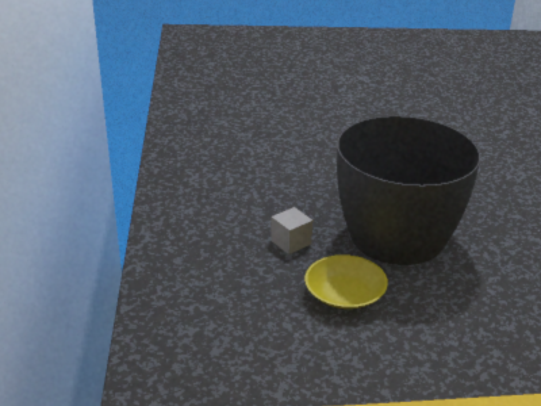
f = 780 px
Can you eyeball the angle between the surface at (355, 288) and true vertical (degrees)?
90

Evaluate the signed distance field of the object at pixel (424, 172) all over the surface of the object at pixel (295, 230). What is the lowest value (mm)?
42

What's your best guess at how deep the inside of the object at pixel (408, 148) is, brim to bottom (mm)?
134

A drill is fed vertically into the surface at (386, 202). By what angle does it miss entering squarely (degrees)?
86

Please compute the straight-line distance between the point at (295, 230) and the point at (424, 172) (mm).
217

